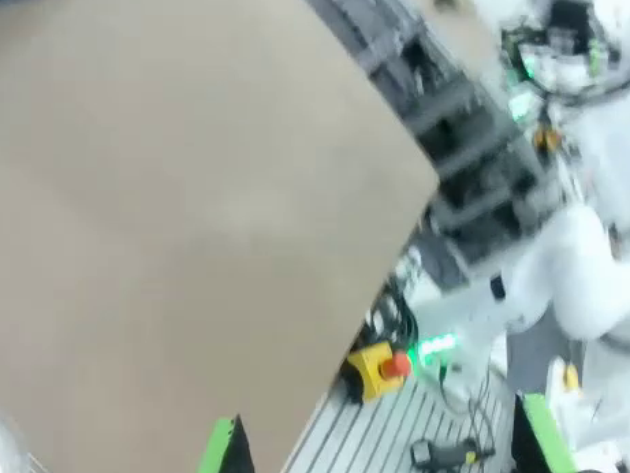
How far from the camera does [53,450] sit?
333 millimetres

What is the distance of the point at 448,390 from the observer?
912mm

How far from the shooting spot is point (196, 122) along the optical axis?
0.603m

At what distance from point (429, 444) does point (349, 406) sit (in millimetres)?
169

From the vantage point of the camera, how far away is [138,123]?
1.773 feet

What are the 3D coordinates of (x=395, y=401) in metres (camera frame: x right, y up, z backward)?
(0.140, -0.292, -0.834)

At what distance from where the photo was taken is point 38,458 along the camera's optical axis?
321mm

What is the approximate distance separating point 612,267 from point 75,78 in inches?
30.65

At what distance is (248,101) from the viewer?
0.693 m

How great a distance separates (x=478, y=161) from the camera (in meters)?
2.741

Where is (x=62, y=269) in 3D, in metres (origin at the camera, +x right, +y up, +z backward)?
(-0.230, -0.026, -0.409)

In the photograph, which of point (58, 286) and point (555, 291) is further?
point (555, 291)

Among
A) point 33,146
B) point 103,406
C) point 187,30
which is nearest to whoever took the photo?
point 103,406

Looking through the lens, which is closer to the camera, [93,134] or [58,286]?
[58,286]

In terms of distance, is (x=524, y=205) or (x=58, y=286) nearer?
(x=58, y=286)

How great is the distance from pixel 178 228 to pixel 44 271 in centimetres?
15.9

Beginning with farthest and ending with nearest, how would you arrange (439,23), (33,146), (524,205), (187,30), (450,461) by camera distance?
(524,205)
(439,23)
(450,461)
(187,30)
(33,146)

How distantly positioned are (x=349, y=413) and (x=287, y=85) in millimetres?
538

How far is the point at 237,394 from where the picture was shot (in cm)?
47.8

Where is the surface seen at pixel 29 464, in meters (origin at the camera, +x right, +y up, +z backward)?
(-0.229, -0.169, -0.313)

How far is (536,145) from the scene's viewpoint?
249.5 cm

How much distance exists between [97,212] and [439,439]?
732mm

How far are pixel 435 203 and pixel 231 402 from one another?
264.6cm
